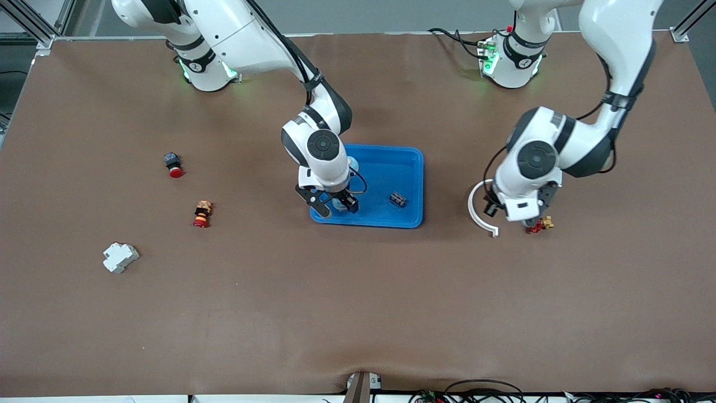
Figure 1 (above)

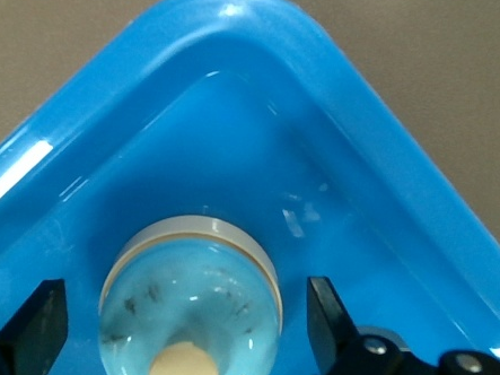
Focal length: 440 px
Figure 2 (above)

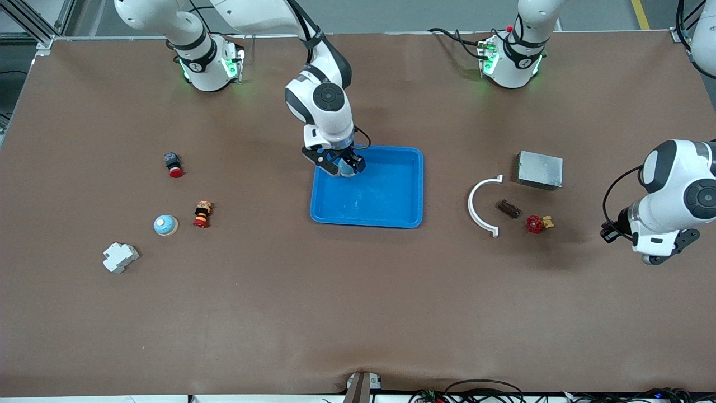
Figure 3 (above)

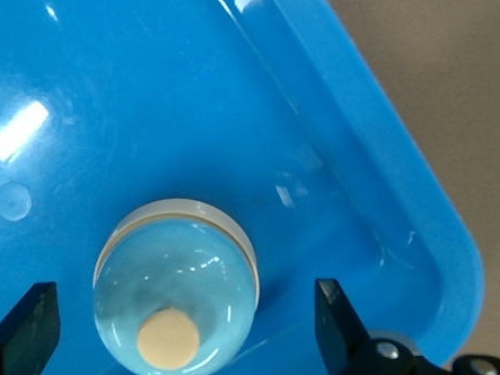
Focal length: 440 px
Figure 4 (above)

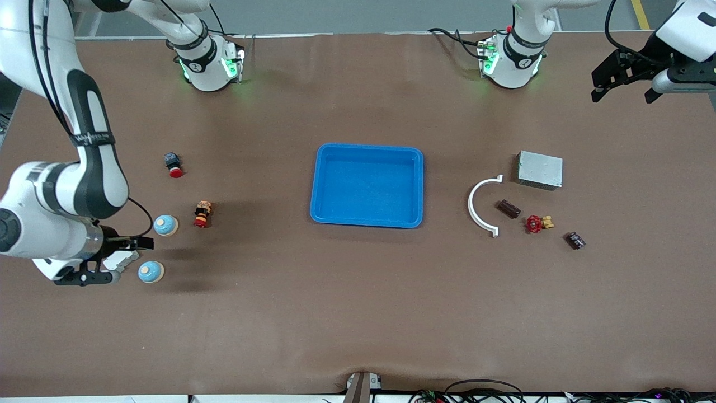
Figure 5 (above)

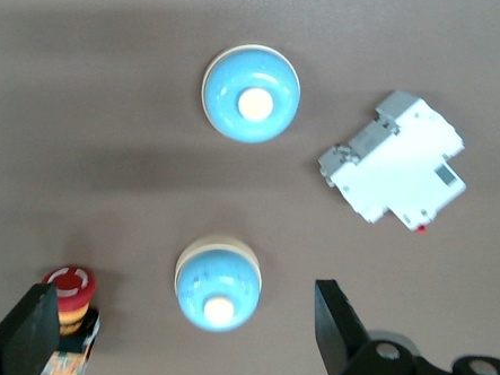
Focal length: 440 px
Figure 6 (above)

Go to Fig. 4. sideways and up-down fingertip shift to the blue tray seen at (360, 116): 2.3 in right and 2.6 in up
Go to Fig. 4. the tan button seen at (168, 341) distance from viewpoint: 5.6 in
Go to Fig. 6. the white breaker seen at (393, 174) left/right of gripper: right
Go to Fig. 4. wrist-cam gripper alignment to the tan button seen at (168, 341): 0.2 in left and 0.3 in down
